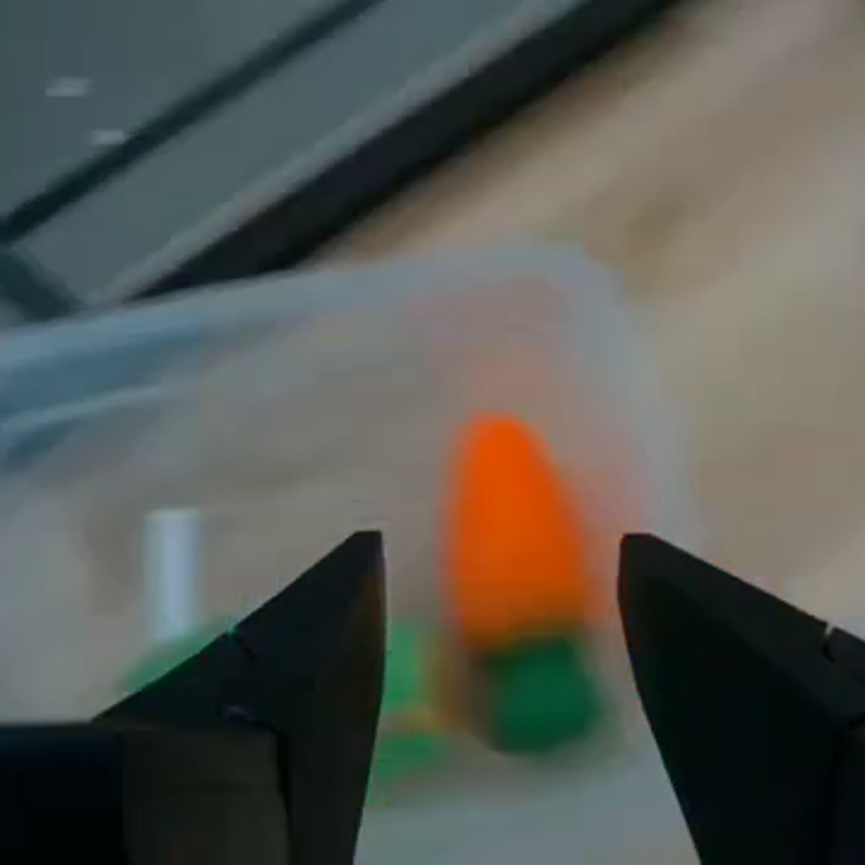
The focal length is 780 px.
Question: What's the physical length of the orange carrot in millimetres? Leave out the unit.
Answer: 86

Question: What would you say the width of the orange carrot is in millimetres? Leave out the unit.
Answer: 38

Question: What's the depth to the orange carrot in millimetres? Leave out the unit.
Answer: 201

